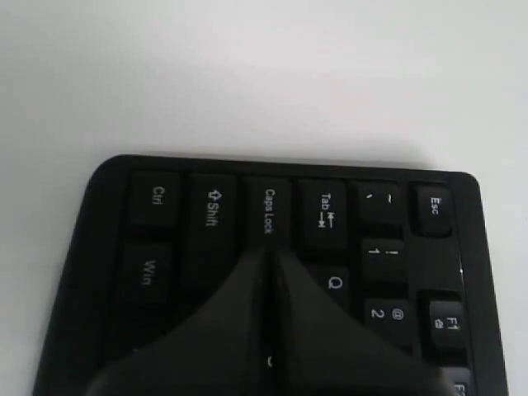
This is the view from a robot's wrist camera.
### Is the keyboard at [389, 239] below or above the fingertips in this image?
Above.

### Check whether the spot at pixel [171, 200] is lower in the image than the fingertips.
No.

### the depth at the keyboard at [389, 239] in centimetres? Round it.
14 cm.

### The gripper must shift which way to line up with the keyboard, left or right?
Right.

